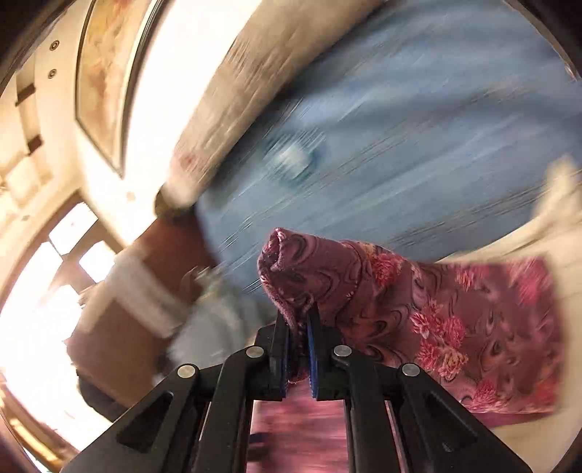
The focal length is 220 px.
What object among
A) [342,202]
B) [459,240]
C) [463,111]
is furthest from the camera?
[342,202]

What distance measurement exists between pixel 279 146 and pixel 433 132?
0.308 meters

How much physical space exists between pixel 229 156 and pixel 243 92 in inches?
9.64

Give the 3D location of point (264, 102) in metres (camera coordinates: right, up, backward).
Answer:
(-0.054, 0.263, -0.336)

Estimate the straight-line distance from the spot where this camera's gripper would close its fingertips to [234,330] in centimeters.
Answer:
57.4

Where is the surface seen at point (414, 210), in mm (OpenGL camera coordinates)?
(199, 66, -334)

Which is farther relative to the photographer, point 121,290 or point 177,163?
point 121,290

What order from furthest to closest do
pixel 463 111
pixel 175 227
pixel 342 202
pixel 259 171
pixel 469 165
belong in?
pixel 175 227, pixel 259 171, pixel 342 202, pixel 469 165, pixel 463 111

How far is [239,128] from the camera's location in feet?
1.273

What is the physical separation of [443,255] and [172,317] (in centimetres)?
86.9

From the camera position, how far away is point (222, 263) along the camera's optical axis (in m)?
0.820

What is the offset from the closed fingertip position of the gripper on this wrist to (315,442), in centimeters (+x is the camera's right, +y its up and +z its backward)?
(3.0, -24.7, -11.2)

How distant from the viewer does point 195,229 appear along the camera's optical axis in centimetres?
86.4

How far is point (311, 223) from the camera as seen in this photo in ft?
1.590

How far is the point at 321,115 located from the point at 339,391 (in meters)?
0.404

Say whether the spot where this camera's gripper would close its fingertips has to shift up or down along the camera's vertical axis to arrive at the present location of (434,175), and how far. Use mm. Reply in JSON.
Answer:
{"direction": "up", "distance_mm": 153}

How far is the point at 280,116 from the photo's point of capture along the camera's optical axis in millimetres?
399

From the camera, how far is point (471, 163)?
0.235 meters

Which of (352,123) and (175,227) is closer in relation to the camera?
(352,123)

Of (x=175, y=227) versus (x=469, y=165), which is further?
(x=175, y=227)

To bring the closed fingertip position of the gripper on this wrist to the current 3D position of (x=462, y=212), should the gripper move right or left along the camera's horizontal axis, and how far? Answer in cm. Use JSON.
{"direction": "right", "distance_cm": 25.9}

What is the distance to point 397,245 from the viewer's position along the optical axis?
0.378m

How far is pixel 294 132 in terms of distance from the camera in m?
0.403

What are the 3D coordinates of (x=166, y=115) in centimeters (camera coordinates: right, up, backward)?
(-52.0, 54.7, -68.1)

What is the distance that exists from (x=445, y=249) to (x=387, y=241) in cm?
11.1

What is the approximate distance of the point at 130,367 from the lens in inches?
23.35

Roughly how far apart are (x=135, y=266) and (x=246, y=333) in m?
0.506
